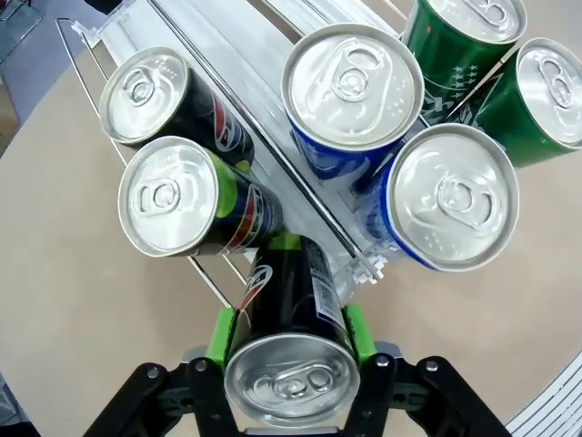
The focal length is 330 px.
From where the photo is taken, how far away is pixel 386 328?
245 millimetres

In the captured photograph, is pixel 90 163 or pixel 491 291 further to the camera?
pixel 90 163

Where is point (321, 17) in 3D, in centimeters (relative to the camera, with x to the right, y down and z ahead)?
(2.6, -17.8, 24.7)

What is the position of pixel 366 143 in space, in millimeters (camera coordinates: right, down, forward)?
(25, -27, 107)

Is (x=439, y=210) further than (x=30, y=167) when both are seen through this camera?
No

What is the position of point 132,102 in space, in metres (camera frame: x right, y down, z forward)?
(-0.069, -0.051, 0.123)

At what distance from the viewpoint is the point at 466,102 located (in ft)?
0.53

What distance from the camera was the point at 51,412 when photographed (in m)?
0.29

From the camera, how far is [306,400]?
0.355 feet

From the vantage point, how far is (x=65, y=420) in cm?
28.5

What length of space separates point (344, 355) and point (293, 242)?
0.08 metres

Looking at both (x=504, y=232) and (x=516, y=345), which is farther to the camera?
(x=516, y=345)

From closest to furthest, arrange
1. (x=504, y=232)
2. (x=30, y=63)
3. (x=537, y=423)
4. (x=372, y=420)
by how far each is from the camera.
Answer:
(x=372, y=420), (x=504, y=232), (x=537, y=423), (x=30, y=63)

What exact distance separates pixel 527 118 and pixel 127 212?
16.5 centimetres

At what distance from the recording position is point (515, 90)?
0.10 metres

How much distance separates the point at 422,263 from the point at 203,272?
19.6 centimetres

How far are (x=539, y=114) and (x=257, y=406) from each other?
0.16 m

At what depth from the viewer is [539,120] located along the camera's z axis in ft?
0.33

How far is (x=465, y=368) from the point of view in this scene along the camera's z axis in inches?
9.30

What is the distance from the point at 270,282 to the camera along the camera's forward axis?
139 millimetres

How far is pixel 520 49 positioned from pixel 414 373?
5.30 inches

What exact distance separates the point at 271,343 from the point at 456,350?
0.21 metres

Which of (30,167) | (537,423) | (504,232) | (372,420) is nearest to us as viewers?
(372,420)
